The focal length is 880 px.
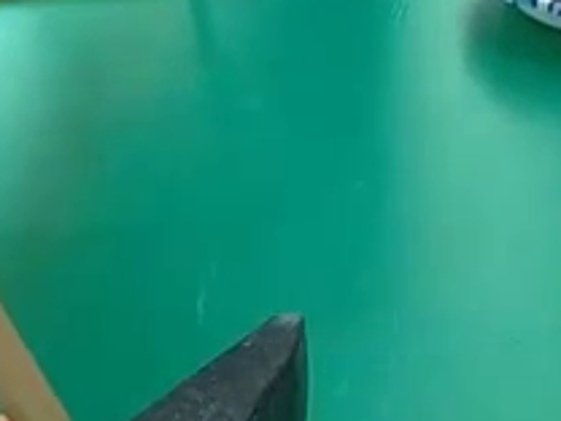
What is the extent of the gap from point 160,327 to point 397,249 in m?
0.11

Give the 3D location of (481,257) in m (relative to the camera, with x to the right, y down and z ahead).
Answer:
(0.093, 0.022, 0.394)

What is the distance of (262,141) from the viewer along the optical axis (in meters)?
0.48

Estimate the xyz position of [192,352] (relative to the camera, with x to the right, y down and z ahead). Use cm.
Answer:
(-3.7, 6.1, 38.6)

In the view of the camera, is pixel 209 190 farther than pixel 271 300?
Yes

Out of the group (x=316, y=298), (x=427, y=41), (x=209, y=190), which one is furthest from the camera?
(x=427, y=41)

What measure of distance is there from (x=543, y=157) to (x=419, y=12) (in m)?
0.16

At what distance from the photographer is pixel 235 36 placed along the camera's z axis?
0.56 metres

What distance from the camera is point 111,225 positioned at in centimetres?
45.4

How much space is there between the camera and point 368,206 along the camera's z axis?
0.43 metres

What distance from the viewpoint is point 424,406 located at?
344 millimetres

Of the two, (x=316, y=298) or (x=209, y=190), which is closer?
(x=316, y=298)

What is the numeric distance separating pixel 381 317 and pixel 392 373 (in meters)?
0.03

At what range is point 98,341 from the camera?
0.40 metres

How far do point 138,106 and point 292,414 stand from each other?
1.462ft

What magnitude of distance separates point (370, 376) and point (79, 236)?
0.17 meters

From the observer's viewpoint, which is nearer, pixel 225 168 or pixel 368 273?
pixel 368 273

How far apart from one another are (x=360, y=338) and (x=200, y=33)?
0.893ft

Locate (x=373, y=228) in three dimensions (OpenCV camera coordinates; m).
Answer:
(0.046, 0.008, 0.419)

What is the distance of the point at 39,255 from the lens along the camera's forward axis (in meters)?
0.45

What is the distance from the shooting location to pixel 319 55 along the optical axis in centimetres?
53.1

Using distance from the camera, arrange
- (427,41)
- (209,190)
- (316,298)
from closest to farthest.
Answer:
(316,298) < (209,190) < (427,41)

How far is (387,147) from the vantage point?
18.11 inches
